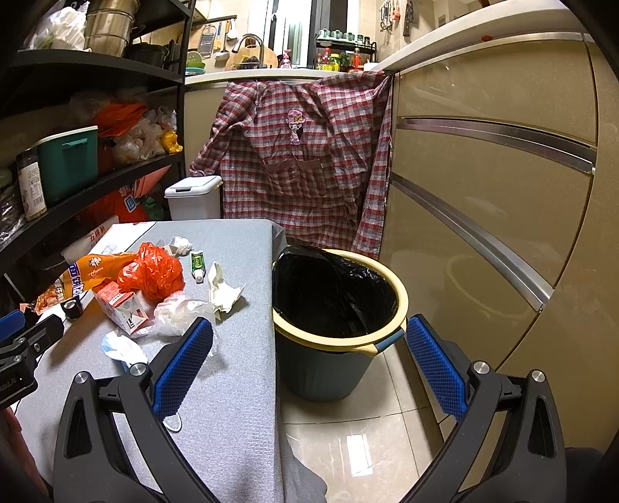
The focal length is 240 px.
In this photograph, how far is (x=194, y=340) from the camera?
0.285 ft

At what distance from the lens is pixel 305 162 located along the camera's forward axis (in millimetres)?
870

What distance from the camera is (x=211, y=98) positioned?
2.678ft

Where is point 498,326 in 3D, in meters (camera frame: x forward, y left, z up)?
(0.249, -0.271, -0.105)

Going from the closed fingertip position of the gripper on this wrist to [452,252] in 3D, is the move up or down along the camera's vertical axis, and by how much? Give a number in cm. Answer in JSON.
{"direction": "up", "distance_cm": 3.9}

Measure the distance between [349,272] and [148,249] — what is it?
1.352ft

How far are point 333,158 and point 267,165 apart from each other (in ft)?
1.04

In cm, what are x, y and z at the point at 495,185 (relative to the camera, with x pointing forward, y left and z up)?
(26.1, -27.4, 10.1)

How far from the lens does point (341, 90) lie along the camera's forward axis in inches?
27.30

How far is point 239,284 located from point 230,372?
0.552 ft

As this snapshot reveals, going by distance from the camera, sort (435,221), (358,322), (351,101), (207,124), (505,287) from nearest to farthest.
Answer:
1. (505,287)
2. (435,221)
3. (358,322)
4. (351,101)
5. (207,124)

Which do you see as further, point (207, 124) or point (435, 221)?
point (207, 124)

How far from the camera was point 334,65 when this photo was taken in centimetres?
110.5

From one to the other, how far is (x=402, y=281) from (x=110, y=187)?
0.84 meters

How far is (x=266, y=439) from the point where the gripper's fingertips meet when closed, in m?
0.15

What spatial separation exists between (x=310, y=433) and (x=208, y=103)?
47.93 inches

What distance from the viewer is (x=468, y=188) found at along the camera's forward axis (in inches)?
12.87

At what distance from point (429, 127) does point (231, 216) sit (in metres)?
0.87

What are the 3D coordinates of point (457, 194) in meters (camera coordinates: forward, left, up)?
(0.361, -0.267, 0.107)

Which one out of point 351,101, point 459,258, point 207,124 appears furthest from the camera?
point 207,124

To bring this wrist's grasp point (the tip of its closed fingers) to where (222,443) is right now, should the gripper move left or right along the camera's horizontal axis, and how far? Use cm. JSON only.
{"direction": "left", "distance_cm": 8.4}

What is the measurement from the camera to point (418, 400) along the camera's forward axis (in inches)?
18.87

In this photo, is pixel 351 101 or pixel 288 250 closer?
pixel 288 250

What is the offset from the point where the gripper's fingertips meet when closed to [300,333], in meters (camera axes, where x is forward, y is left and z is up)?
(0.204, 0.014, -0.080)

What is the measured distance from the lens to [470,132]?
0.972 ft

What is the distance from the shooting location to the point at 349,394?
0.50 m
